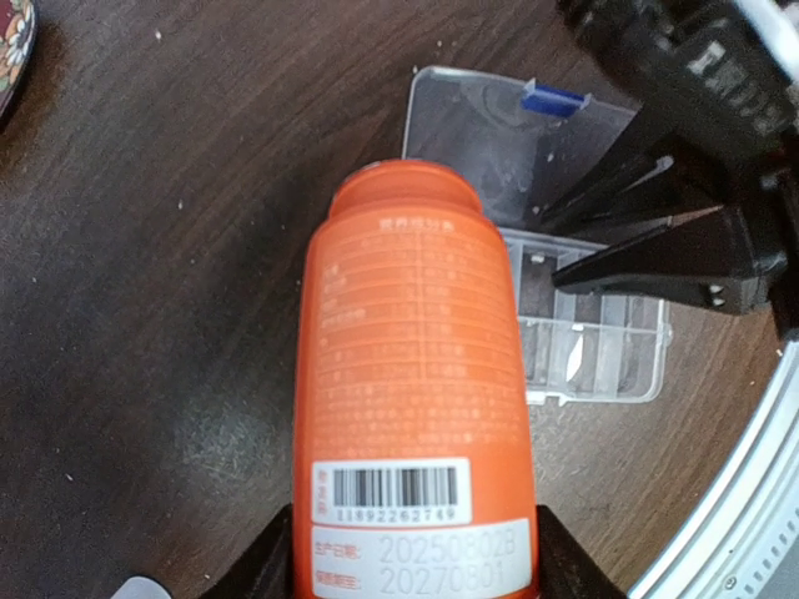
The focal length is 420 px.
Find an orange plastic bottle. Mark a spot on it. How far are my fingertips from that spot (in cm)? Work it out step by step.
Where the fingertips would meet: at (414, 530), depth ≈ 9.3 cm
Orange plastic bottle: at (415, 496), depth ≈ 6.2 cm
Forward = object depth - fingertip depth = 6.2 - 9.3 = -3.1 cm
Right of the fingertips ≈ 0.0 cm
Down from the fingertips ≈ -2.4 cm
Distance = √(forward² + right² + down²) = √((-3.1)² + 0.0² + (-2.4)²) = 3.9 cm
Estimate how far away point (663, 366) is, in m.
0.19
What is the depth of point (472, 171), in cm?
18.3
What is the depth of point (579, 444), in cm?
18.4
